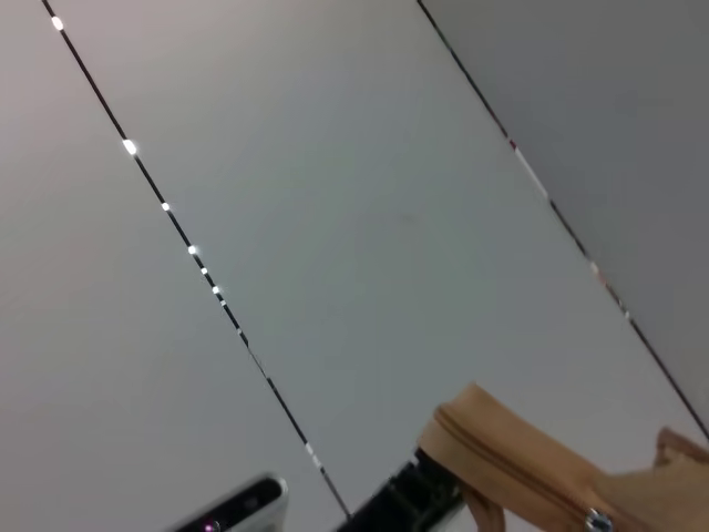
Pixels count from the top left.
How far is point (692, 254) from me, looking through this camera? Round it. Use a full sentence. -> The z-distance from the camera to point (692, 254) is 69 cm.
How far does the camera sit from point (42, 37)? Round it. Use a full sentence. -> The range from the camera to point (42, 37) is 83 cm.
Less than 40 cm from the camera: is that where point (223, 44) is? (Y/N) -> N
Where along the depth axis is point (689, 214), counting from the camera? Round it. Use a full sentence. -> From the viewpoint of this photo, point (689, 214) is 67 cm away.
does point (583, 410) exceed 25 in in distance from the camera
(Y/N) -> Y
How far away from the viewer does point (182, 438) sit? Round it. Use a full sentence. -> Measured from the camera, point (182, 438) is 76 cm away.
